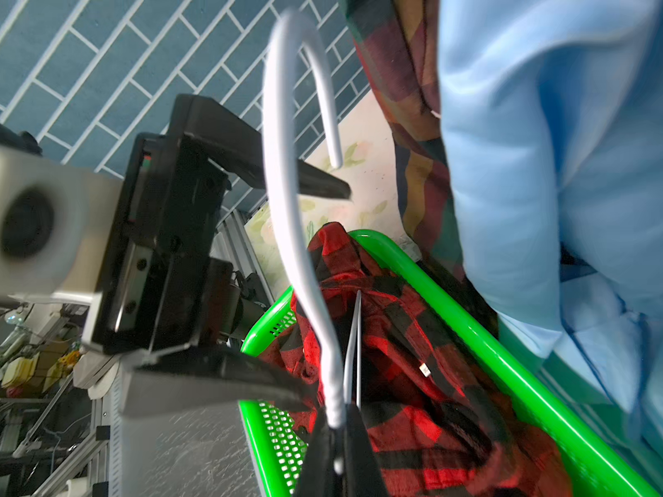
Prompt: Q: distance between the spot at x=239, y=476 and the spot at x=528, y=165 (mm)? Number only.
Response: 514

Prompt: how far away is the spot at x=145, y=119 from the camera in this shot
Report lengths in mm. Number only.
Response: 505

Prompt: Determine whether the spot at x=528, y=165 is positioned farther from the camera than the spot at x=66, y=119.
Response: no

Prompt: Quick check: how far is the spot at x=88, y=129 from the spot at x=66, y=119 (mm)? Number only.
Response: 28

